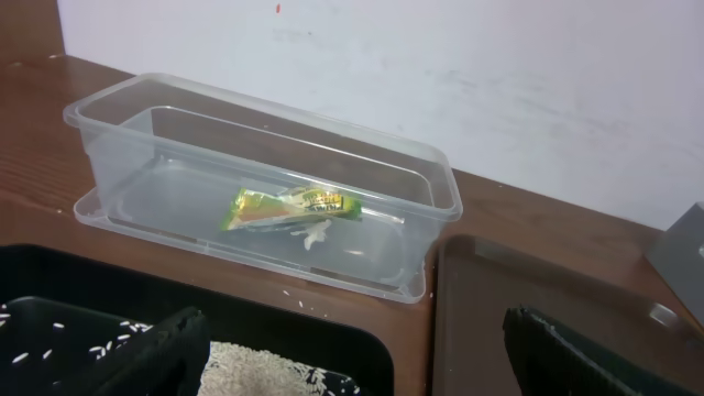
Input: If the gripper were to line up with the black tray @ 55,275, would it shift left or right?
Output: Left.
Input: Quick check: fingertips to the black tray @ 55,275, along the approach axis, how far?
Output: 12.2 cm.
